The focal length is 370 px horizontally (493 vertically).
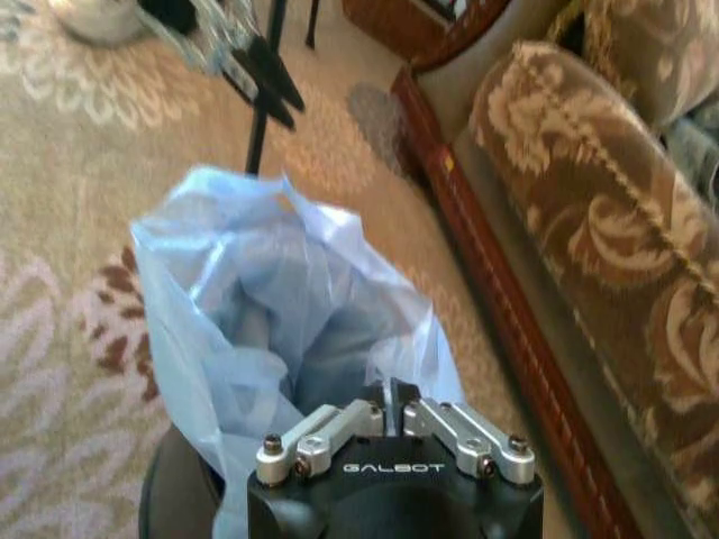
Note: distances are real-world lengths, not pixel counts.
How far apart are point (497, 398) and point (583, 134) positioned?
45.4 cm

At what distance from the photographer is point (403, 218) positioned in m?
1.004

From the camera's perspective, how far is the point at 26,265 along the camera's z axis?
468 mm

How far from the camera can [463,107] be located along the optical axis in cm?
93.5

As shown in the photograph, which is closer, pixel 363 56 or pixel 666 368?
pixel 666 368

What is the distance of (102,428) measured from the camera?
434 mm

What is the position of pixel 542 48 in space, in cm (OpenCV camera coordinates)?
(36.7, -35.5, 75.0)

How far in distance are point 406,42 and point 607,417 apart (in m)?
1.318

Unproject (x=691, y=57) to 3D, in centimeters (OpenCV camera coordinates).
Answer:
(69.7, -35.2, 77.6)

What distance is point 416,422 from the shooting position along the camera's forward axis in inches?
6.78

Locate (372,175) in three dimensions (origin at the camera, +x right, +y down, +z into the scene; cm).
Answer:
(2.3, -21.4, 102.7)

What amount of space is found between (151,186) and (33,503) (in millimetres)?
384

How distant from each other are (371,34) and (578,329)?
1241 millimetres

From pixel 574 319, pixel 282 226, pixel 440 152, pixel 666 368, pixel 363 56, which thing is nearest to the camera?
pixel 282 226

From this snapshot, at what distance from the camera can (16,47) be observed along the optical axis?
606 mm

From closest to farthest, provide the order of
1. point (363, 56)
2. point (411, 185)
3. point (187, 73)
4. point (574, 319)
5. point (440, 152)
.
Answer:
1. point (574, 319)
2. point (187, 73)
3. point (440, 152)
4. point (411, 185)
5. point (363, 56)

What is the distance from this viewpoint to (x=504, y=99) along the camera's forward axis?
2.484 ft

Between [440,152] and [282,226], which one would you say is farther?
[440,152]

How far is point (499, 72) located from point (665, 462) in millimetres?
606

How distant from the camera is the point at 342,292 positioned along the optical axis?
1.135 feet

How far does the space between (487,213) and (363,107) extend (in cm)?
53.3

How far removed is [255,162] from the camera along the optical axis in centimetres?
54.4

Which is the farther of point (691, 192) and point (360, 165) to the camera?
point (360, 165)
